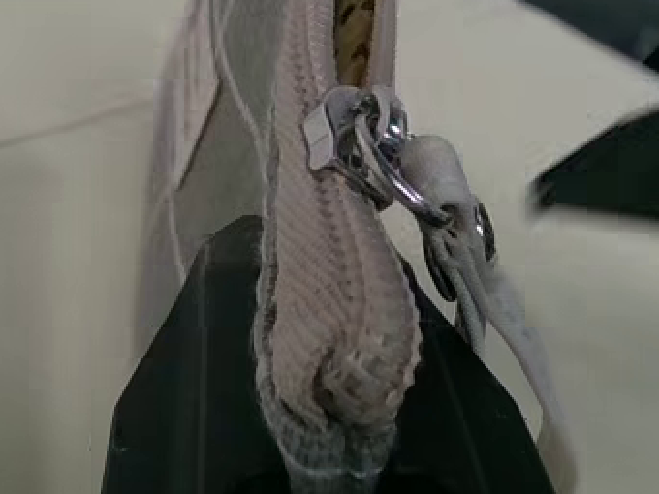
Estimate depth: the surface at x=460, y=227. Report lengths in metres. I'd say 0.071 m.
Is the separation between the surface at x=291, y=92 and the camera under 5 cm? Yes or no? no
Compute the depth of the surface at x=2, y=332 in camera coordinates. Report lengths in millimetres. Around 203 mm.
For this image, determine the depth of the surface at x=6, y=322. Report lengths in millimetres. It's 206 mm away.
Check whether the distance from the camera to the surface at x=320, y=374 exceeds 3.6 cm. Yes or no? yes
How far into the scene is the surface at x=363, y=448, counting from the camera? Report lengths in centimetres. Around 6.0 cm.
